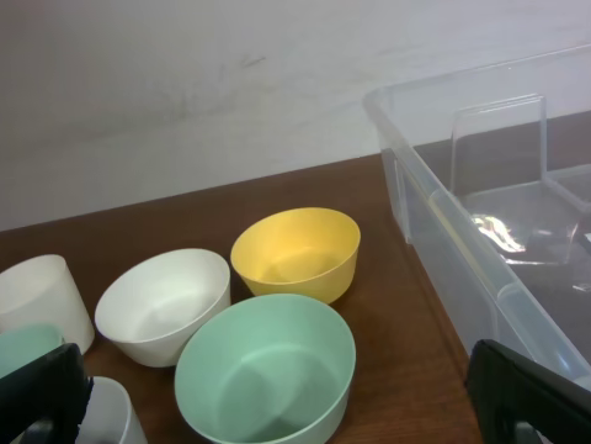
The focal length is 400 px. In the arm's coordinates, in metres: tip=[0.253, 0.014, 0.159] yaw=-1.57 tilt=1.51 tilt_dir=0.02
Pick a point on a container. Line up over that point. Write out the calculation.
Container: pixel (528, 142)
Where the gripper would land: below the picture
Error right in the picture ≈ 0.250 m
Error up in the picture ≈ 0.356 m
Picture right, in the arm's axes = (cos(yaw), sin(yaw)) = (cos(-1.57), sin(-1.57)) = (0.001, -1.000)
Picture up, in the arm's axes = (-sin(yaw), cos(yaw)) = (1.000, 0.001)
Move = error right * picture right + error up * picture up = 0.250 * (0.001, -1.000) + 0.356 * (1.000, 0.001) = (0.356, -0.250) m
Goal = tip + move = (0.253, 0.014) + (0.356, -0.250) = (0.609, -0.236) m
Length of the move = sqrt(0.356^2 + (-0.250)^2) = 0.435 m
Lined up before moving (within 0.02 m)? 0.435 >= 0.02, so no
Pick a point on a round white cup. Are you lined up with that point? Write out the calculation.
Round white cup: pixel (164, 297)
Where the gripper would land: below the picture
Error right in the picture ≈ -0.151 m
Error up in the picture ≈ 0.238 m
Picture right, in the arm's axes = (cos(yaw), sin(yaw)) = (cos(-1.57), sin(-1.57)) = (0.001, -1.000)
Picture up, in the arm's axes = (-sin(yaw), cos(yaw)) = (1.000, 0.001)
Move = error right * picture right + error up * picture up = -0.151 * (0.001, -1.000) + 0.238 * (1.000, 0.001) = (0.238, 0.151) m
Goal = tip + move = (0.253, 0.014) + (0.238, 0.151) = (0.491, 0.165) m
Length of the move = sqrt(0.238^2 + 0.151^2) = 0.282 m
Lined up (within 0.02 m)? 0.282 >= 0.02, so no
